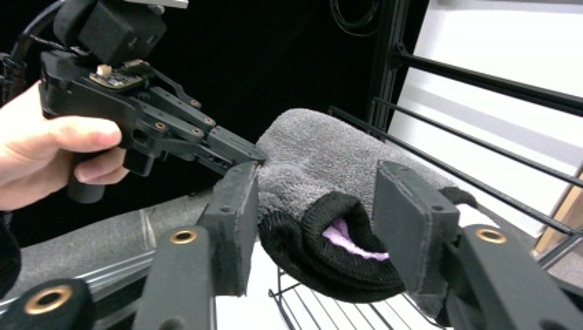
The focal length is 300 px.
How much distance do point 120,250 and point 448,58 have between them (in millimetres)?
1612

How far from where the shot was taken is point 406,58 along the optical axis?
1.188 m

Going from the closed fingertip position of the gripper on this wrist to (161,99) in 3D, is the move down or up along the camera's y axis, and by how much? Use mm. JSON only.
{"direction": "up", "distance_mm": 56}

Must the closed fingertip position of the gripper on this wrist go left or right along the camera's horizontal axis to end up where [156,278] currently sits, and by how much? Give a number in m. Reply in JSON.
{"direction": "left", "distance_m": 0.034}

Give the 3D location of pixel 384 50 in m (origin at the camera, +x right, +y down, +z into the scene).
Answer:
(0.387, -0.476, 1.224)

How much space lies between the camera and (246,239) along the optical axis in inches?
3.27

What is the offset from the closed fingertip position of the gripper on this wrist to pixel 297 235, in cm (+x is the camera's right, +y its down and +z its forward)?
(-0.5, 2.8, 4.2)

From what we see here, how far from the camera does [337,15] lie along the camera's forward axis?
1220 mm

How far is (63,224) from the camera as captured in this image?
1.207m

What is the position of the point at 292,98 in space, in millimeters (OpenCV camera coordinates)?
(9, -303, 1341)

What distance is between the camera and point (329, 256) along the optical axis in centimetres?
15.0

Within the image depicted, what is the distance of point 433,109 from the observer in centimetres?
143.6

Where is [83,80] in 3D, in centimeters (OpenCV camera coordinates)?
(-12.6, -5.2, 18.0)

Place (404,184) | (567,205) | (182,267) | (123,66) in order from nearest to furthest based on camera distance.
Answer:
(182,267), (404,184), (123,66), (567,205)

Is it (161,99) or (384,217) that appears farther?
(161,99)

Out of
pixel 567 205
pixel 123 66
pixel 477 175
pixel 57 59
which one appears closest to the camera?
pixel 57 59

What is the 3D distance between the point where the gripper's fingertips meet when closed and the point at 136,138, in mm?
145

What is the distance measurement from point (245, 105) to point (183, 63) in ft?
0.964

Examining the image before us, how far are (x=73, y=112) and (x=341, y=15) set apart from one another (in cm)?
125.1

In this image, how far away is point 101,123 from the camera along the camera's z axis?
0.612 ft

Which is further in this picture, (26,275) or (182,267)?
(26,275)

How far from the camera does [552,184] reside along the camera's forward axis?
1.091m

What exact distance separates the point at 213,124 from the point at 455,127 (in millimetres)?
1412

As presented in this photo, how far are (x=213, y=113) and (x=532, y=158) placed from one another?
4.094 ft

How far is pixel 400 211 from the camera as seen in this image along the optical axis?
8.7cm

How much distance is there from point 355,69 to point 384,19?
25.3 centimetres

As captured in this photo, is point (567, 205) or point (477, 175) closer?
point (567, 205)
